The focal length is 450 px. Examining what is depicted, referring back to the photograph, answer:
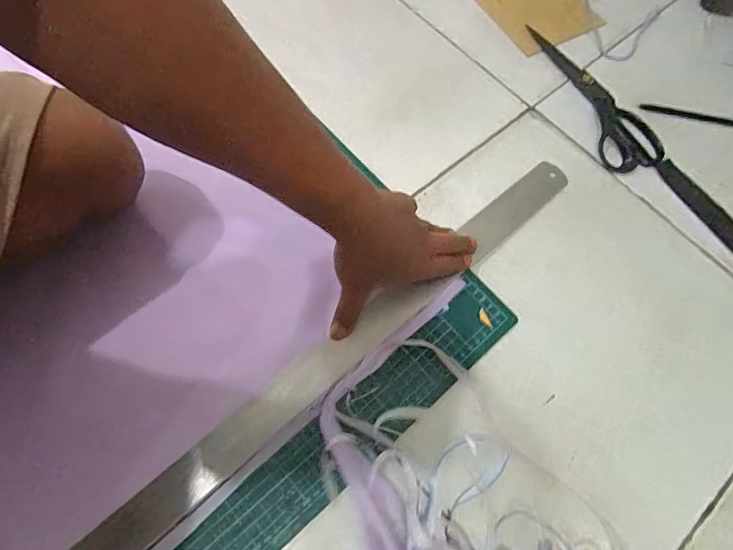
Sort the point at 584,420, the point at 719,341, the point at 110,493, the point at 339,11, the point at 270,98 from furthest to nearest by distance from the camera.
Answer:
1. the point at 339,11
2. the point at 719,341
3. the point at 584,420
4. the point at 110,493
5. the point at 270,98

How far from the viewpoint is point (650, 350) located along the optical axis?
1.508 feet

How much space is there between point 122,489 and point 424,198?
395 millimetres

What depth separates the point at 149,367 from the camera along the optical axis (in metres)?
0.399

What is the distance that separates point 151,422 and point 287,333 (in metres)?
0.136

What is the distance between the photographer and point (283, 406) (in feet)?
1.288

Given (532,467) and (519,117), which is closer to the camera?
(532,467)

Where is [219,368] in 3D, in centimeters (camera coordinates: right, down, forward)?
(-13.3, 8.5, 40.4)

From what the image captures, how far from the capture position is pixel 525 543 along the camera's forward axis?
0.374 meters

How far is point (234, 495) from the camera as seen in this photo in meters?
0.373

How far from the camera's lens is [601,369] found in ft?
1.460

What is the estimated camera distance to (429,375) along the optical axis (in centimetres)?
42.1

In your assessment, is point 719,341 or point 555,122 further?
point 555,122

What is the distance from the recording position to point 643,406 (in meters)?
0.430

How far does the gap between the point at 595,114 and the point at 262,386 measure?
19.80 inches

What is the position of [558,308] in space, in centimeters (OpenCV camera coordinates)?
(20.1, 3.5, 46.8)

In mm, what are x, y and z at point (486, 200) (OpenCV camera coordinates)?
(132, -83, 493)

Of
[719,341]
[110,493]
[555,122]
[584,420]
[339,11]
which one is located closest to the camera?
[110,493]

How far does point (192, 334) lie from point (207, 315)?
0.072 ft

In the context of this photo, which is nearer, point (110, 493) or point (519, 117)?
point (110, 493)

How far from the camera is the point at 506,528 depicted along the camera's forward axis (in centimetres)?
37.6

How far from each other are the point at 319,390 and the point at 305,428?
0.035m

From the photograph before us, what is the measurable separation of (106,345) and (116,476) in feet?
0.366
